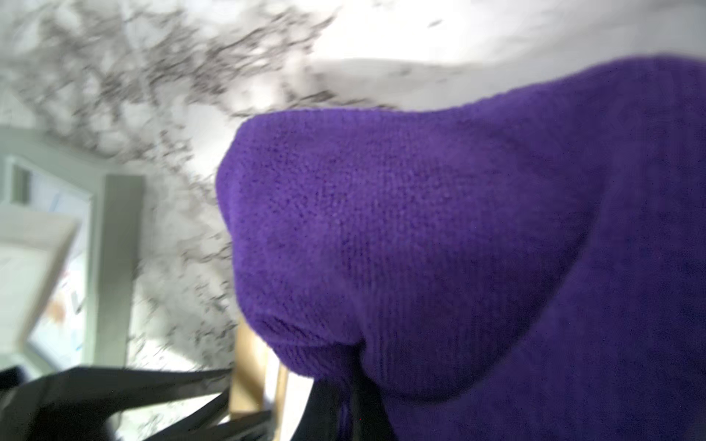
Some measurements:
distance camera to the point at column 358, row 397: 0.070m
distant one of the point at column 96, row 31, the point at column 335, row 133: The point at column 96, row 31
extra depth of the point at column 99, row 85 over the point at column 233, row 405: 0.042m
